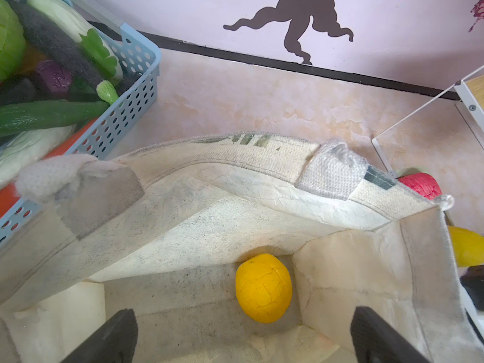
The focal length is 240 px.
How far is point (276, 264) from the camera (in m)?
0.30
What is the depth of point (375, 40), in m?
0.48
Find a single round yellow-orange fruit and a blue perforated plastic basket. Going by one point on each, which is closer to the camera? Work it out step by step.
Single round yellow-orange fruit: at (263, 287), depth ≈ 27.9 cm
Blue perforated plastic basket: at (132, 103), depth ≈ 32.3 cm
Compare the depths: 27.9 < 32.3
Answer: single round yellow-orange fruit
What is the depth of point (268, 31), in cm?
44.8
